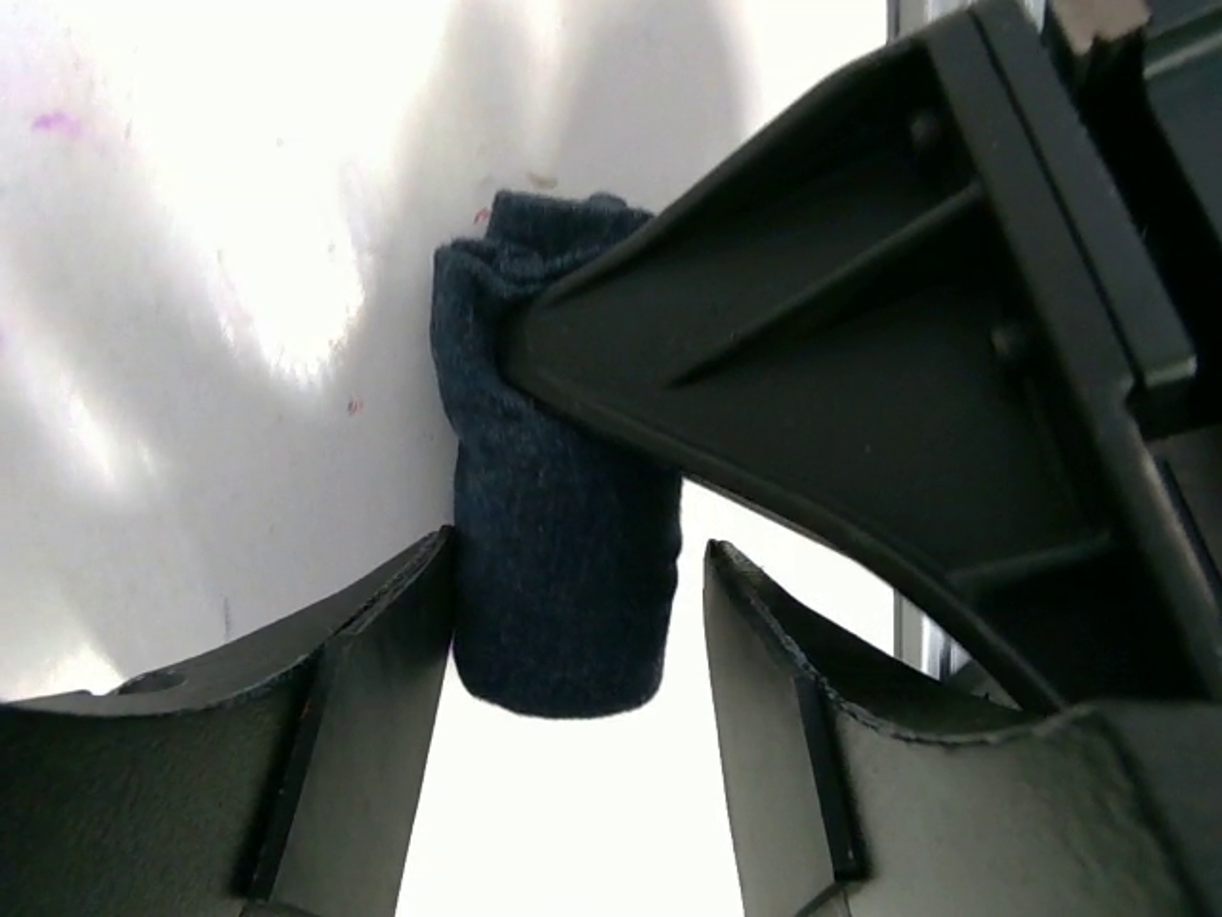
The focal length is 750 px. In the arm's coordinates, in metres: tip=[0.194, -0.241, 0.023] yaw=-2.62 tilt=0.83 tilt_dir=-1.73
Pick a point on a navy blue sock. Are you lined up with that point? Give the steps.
Navy blue sock: at (566, 516)
Going straight down, the gripper lands at: (578, 552)
Offset right in the image: about -0.014 m
Offset up in the image: about 0.015 m
Image right, in the arm's axes = (cos(yaw), sin(yaw)) = (cos(-2.62), sin(-2.62)) = (-0.867, -0.498)
Image up, in the arm's axes = (-sin(yaw), cos(yaw)) = (0.498, -0.867)
Move = offset right * image right + offset up * image up = -0.014 * (-0.867, -0.498) + 0.015 * (0.498, -0.867) = (0.020, -0.006) m
Goal = tip + move = (0.194, -0.241) + (0.020, -0.006) = (0.214, -0.247) m
Distance to move = sqrt(0.020^2 + (-0.006)^2) = 0.021 m
Lined up (within 0.02 m)? 0.021 >= 0.02, so no
